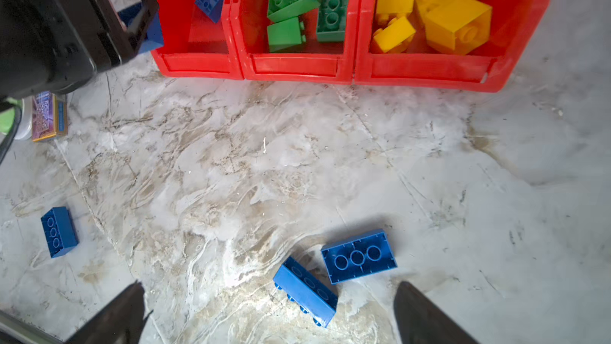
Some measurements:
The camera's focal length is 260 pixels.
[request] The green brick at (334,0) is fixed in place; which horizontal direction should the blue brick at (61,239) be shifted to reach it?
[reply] right
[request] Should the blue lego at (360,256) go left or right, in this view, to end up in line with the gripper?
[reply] left
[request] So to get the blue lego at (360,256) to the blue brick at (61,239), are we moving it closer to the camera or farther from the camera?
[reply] farther
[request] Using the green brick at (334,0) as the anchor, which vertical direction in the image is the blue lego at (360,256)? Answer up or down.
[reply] down
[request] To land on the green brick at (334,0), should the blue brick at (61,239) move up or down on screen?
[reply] up
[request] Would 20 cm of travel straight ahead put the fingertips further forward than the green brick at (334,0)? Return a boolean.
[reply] false
